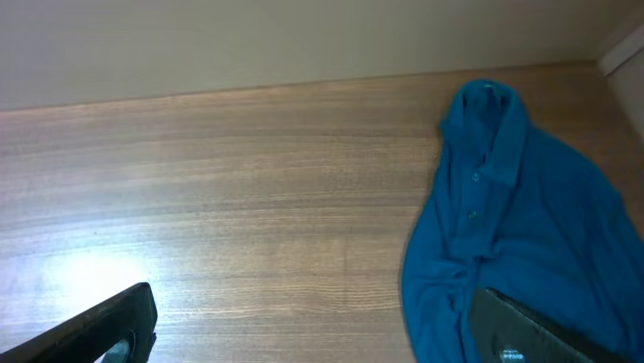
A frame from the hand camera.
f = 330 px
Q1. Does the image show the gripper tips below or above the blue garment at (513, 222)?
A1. below

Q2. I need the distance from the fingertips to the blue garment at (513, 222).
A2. 448 millimetres

